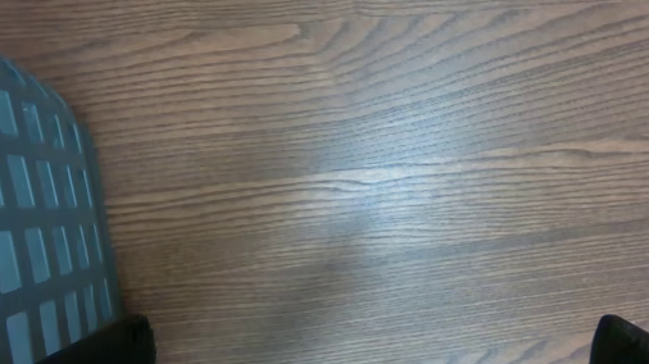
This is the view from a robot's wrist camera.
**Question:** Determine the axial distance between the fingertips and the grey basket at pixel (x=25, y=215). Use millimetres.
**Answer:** 102 mm

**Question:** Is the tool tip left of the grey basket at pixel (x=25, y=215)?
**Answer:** Nope

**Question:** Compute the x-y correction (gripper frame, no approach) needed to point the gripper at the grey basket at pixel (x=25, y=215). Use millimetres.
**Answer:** Left: 164 mm and down: 26 mm

